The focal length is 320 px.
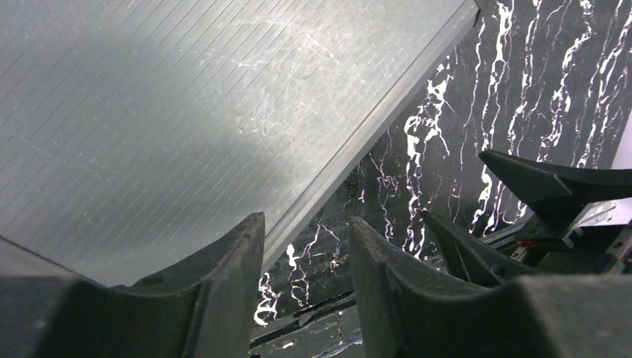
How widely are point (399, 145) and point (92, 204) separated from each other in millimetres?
302

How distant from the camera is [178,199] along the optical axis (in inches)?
6.78

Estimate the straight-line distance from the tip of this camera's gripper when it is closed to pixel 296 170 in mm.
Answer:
36

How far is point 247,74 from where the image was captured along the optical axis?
15.8cm

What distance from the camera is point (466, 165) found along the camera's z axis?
1.422 ft

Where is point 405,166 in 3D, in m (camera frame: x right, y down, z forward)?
(0.113, -0.018, 0.384)

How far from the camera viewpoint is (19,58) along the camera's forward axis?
0.127 meters

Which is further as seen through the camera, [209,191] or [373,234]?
[209,191]

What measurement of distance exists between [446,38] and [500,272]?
0.560 feet

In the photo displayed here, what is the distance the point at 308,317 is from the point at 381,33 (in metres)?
0.342

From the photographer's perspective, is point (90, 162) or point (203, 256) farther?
point (90, 162)

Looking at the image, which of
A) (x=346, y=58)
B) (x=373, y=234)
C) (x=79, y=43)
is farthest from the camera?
(x=346, y=58)

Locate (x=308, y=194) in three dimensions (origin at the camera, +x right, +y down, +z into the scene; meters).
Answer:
(-0.001, 0.007, 0.181)

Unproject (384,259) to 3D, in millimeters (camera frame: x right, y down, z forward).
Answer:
(21, 22, 90)

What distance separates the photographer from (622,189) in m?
0.234

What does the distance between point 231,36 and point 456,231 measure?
222mm

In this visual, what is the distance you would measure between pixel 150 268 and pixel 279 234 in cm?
7.4

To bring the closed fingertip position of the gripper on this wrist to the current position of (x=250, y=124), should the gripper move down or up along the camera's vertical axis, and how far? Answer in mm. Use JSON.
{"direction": "up", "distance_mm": 47}

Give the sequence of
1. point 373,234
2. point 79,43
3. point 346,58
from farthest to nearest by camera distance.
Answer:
point 346,58
point 79,43
point 373,234

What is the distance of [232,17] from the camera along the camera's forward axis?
14.9cm

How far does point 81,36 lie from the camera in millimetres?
133

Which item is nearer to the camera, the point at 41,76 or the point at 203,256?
the point at 203,256

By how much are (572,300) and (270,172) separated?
0.495 ft

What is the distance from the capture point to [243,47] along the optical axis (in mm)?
154

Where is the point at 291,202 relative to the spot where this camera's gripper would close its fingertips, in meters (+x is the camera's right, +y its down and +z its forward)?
(-0.008, -0.006, 0.029)

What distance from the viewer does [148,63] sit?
14.7cm

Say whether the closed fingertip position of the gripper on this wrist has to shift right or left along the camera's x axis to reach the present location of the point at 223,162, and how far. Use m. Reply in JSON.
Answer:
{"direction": "left", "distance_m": 0.043}
